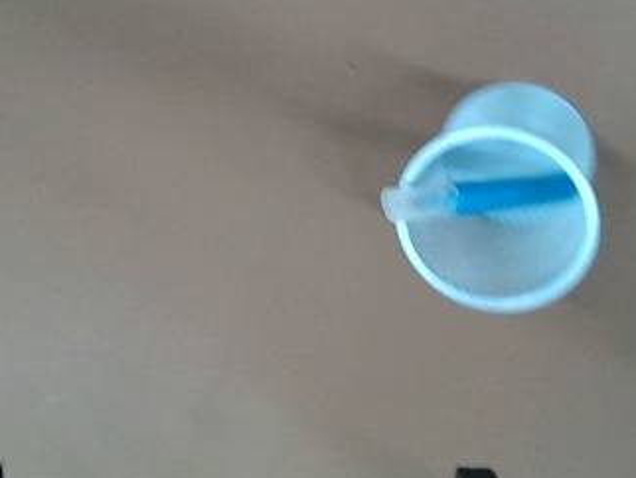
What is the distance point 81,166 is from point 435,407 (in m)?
0.29

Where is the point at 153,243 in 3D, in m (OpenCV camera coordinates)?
(-0.117, 0.003, 0.540)

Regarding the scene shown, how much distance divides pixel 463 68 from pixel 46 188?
0.31 meters

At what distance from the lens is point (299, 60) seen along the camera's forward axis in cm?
44.8

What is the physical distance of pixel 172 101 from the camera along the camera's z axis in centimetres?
48.7

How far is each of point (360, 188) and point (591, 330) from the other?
161 millimetres

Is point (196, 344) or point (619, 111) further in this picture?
point (196, 344)

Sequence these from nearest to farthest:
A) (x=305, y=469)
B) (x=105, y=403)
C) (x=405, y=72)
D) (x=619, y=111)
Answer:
(x=619, y=111), (x=405, y=72), (x=305, y=469), (x=105, y=403)

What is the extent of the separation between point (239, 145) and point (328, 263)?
0.314ft

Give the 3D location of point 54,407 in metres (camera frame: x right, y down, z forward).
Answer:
(-0.225, 0.144, 0.648)

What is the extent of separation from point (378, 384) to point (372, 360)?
19mm

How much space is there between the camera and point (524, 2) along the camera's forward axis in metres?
0.40

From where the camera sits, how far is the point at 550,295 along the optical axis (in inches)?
14.09

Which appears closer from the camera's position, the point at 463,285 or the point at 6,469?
the point at 463,285

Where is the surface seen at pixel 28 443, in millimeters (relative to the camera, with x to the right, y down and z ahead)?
(-259, 183, 679)

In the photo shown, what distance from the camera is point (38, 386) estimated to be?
2.108 ft

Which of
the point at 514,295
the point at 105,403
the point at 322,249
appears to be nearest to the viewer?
the point at 514,295

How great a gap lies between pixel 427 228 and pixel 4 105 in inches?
12.75

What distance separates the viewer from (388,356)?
20.32 inches

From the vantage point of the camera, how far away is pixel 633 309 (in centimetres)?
44.7

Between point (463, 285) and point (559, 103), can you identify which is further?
point (559, 103)

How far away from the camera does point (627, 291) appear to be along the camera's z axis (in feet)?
1.46

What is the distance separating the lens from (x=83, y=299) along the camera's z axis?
0.58 metres
